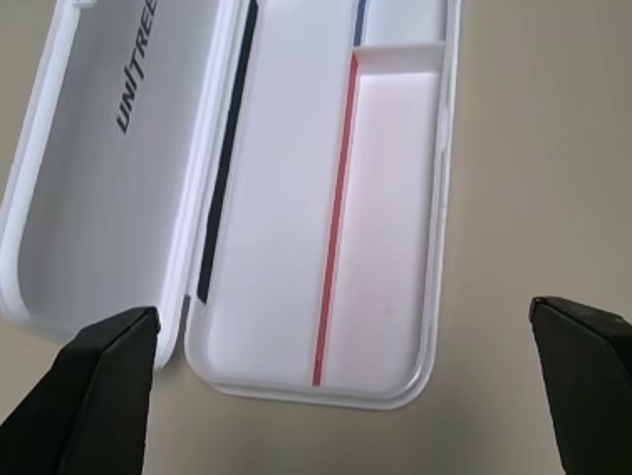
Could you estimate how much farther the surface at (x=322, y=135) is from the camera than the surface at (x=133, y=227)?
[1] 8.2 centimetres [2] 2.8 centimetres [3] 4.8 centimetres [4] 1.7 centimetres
[3]

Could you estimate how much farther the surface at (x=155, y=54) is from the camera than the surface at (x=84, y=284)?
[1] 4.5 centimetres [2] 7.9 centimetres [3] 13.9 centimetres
[1]

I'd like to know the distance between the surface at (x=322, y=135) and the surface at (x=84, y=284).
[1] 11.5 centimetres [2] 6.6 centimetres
[1]

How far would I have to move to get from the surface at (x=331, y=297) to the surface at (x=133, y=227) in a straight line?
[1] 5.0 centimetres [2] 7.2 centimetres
[2]

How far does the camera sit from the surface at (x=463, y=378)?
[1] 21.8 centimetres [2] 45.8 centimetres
[1]

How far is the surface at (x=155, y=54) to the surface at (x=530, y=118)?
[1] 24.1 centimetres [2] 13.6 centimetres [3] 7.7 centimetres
[2]

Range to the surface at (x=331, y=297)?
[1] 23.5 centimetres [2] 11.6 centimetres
[1]

